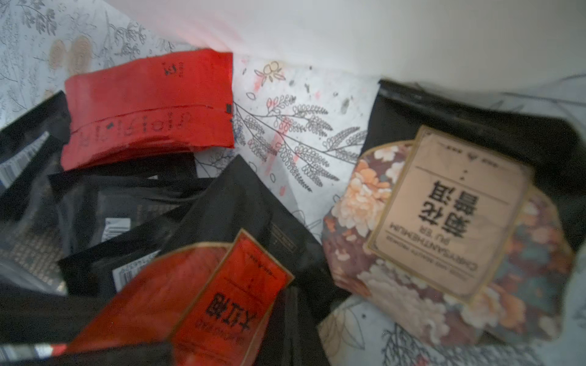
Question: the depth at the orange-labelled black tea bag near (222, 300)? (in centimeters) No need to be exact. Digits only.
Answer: 8

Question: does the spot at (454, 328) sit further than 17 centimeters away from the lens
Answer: nope

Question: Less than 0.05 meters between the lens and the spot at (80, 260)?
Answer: nope

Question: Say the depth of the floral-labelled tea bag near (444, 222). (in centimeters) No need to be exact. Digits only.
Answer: 7

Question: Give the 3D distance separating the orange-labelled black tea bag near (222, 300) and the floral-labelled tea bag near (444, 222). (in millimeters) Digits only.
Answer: 85

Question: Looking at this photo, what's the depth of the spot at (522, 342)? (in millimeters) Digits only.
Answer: 66

